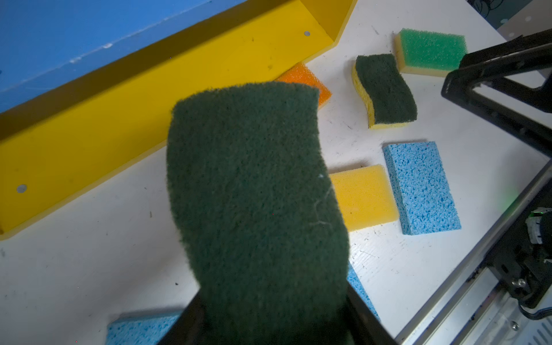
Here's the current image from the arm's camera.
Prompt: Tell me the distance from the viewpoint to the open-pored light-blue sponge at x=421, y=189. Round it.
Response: approx. 0.27 m

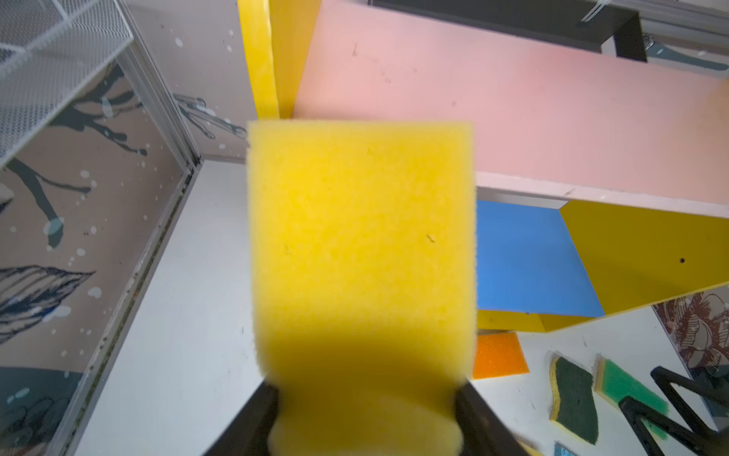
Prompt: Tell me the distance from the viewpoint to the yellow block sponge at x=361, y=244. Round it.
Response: approx. 0.08 m

